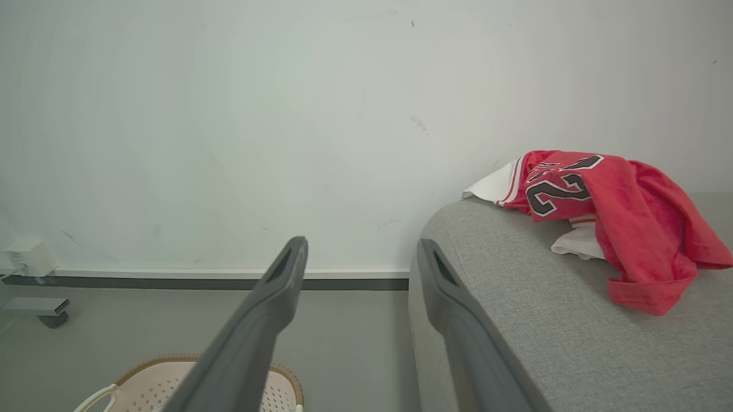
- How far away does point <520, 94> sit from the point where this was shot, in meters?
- 0.498 m
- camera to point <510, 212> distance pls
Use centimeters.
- 38.7 cm
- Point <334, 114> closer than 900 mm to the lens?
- Yes
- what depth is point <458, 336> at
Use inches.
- 2.7 in
